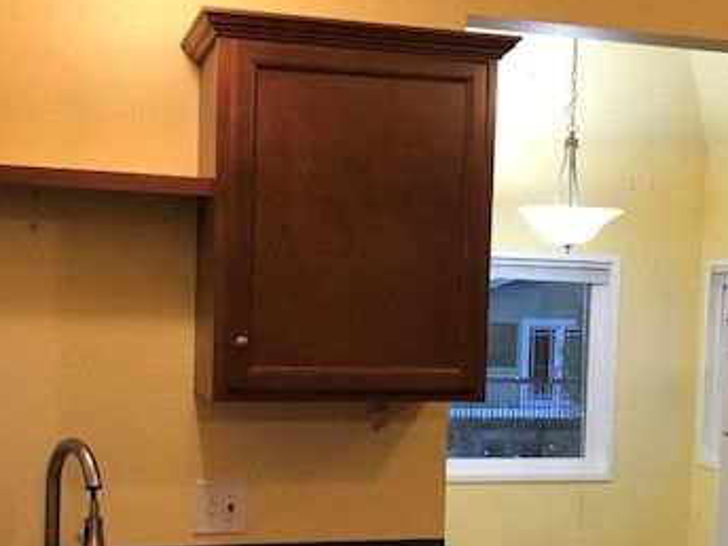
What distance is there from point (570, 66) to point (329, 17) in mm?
2476

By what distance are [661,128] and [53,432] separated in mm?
3614

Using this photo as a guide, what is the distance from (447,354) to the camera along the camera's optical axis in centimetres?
239

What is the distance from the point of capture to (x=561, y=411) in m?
5.39

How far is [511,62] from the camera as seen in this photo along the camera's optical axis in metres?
4.73

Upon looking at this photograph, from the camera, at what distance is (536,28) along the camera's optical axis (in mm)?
2787

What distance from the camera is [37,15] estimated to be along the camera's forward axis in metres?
2.44

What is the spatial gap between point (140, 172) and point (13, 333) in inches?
17.9

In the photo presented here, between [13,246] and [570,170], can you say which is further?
[570,170]

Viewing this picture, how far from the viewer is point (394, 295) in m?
2.35

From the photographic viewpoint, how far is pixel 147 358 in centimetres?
251

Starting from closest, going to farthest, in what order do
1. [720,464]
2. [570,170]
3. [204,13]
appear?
1. [204,13]
2. [720,464]
3. [570,170]

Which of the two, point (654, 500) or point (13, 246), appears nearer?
point (13, 246)

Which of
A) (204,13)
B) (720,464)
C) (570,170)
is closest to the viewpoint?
(204,13)

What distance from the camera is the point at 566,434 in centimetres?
538

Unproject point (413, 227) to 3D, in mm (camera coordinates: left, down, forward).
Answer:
(-104, -94, 2362)

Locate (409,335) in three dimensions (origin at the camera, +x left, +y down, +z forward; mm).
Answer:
(-96, 133, 2362)

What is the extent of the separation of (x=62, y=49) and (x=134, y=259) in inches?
18.9

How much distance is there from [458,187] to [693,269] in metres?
3.34

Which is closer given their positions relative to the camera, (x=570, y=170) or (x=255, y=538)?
(x=255, y=538)

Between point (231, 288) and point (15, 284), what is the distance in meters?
0.54

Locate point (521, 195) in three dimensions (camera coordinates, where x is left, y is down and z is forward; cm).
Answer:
(-72, -35, 516)

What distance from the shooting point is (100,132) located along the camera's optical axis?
2.48 metres
